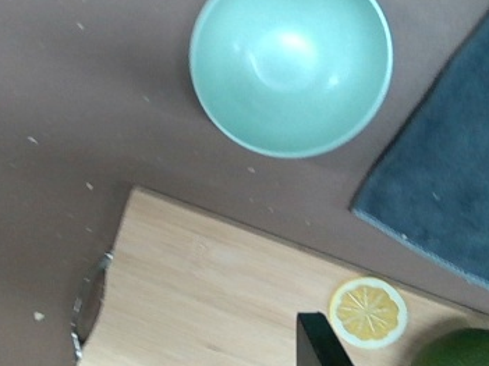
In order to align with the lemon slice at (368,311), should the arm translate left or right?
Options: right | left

right

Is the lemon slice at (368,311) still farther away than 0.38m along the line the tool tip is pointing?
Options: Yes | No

No

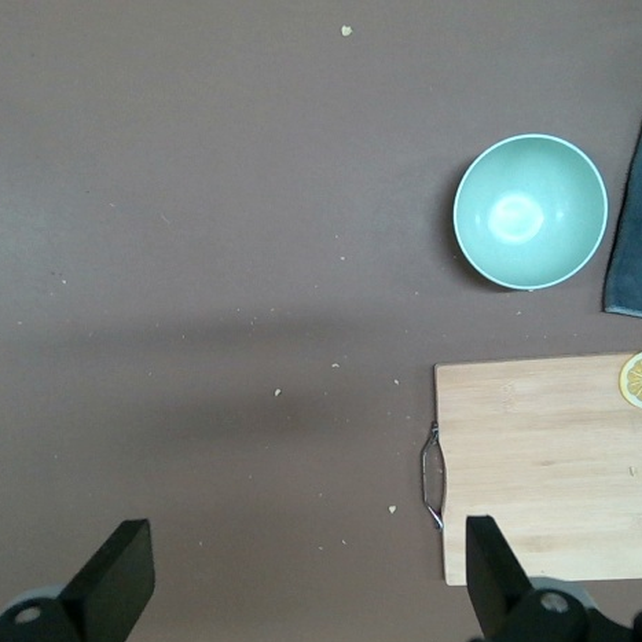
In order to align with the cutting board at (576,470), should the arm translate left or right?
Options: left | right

right

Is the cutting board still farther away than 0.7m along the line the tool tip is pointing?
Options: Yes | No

No

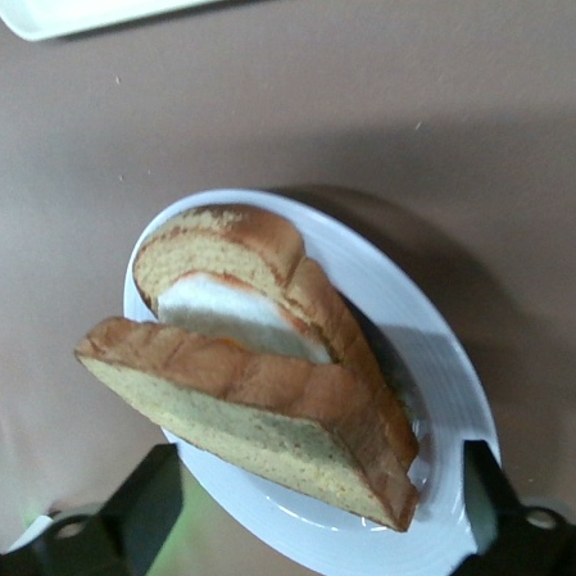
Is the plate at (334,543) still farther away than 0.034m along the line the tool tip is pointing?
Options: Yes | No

Yes

